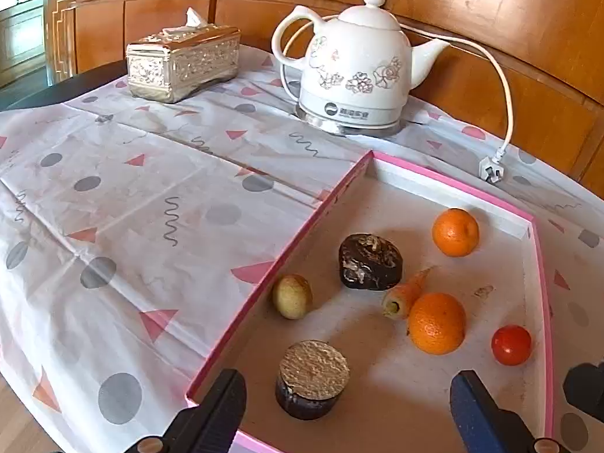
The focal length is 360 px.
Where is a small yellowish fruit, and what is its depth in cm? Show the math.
Position in the image: (290, 292)
Endpoints: (292, 274), (292, 319)
Size in the image = 319 − 274 = 45 px
Real size ≈ 2.7 cm
Distance = focal length × real size / size in the image = 360 × 2.7 / 45 = 21.6 cm
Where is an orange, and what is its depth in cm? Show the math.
Position in the image: (435, 318)
Endpoints: (436, 292), (436, 355)
Size in the image = 355 − 292 = 63 px
Real size ≈ 3.7 cm
Distance = focal length × real size / size in the image = 360 × 3.7 / 63 = 21.1 cm
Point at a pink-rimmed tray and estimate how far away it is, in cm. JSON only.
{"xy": [390, 444], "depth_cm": 17.7}
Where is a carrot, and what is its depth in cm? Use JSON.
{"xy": [396, 303], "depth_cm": 22.7}
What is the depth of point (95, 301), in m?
0.197
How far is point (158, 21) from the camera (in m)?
0.609
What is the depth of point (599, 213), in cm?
43.9
